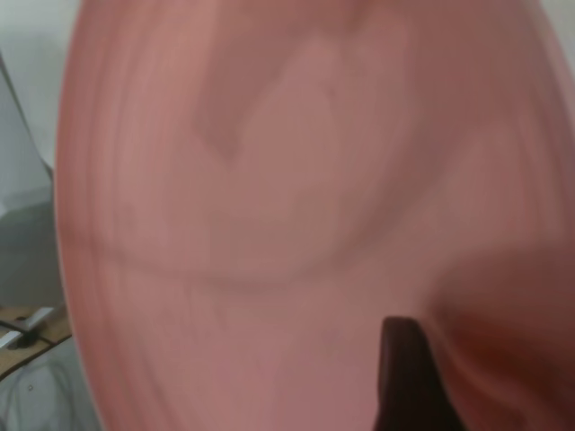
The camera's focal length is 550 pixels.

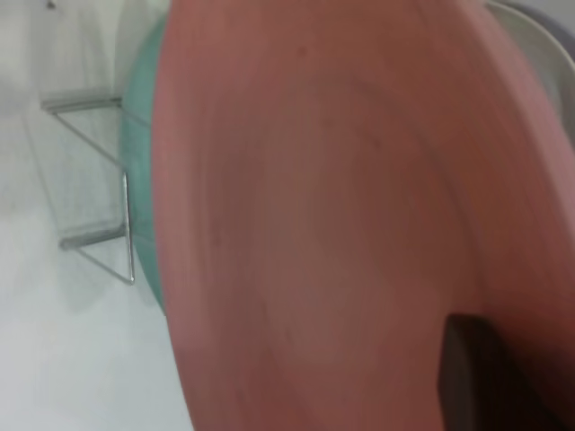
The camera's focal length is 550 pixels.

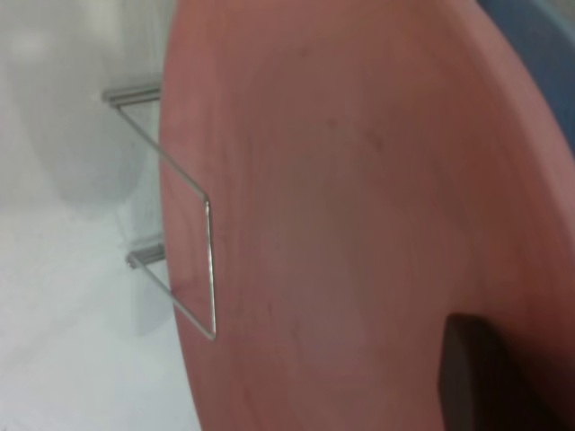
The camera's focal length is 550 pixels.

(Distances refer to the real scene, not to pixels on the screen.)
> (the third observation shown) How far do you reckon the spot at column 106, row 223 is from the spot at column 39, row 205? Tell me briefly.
Around 3.3 centimetres, point to point.
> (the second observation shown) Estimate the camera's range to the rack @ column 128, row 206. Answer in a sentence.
The camera is 36.1 centimetres from the rack @ column 128, row 206.
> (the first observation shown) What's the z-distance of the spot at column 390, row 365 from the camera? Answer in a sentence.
The spot at column 390, row 365 sits about 10.2 centimetres away.
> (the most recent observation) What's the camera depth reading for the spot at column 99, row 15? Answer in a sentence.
It's 24.6 centimetres away.
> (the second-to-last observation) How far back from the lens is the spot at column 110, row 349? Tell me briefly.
Depth: 38.5 centimetres.
